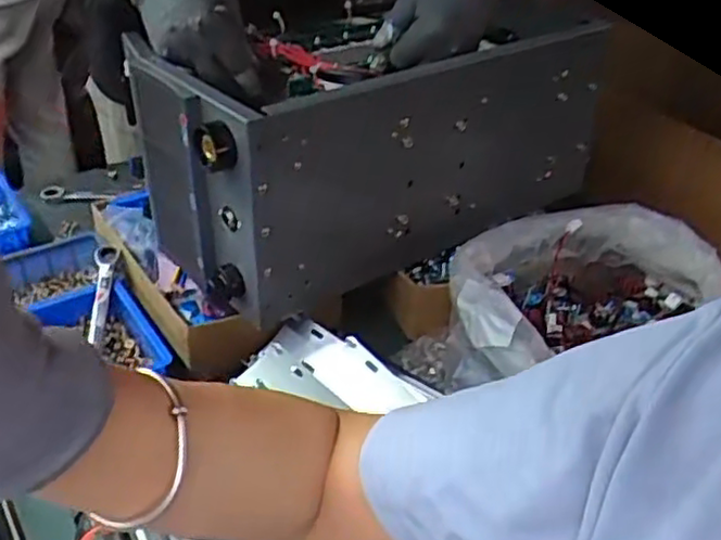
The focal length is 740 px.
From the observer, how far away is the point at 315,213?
2.113ft

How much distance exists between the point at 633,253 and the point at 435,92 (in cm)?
29.7

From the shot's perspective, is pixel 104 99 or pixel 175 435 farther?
pixel 104 99

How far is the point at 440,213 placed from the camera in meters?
0.74

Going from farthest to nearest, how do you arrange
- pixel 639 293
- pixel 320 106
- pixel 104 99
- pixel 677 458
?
1. pixel 104 99
2. pixel 639 293
3. pixel 320 106
4. pixel 677 458

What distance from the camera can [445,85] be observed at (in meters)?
0.66

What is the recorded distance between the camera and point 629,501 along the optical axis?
0.847 feet

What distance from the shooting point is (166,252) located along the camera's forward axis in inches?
29.56

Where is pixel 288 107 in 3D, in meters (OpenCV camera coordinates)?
(-0.056, -0.125, 0.572)

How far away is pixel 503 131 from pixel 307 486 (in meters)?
0.47

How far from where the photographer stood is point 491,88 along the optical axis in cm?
69.6

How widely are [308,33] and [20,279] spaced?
0.41 meters

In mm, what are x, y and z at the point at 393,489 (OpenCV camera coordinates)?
(15, 99, 335)

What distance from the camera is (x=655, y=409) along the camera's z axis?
0.830ft

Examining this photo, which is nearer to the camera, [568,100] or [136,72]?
[136,72]

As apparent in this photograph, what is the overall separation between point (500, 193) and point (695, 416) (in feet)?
1.82

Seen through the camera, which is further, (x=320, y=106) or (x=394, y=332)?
(x=394, y=332)

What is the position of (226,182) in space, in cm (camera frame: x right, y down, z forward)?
(-10.8, -7.1, 60.2)

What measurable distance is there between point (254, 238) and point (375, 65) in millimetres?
247

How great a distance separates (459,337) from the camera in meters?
0.67

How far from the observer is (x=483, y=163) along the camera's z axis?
29.32 inches

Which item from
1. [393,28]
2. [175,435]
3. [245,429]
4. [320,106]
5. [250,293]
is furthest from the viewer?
[393,28]

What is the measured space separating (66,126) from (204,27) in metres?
1.54
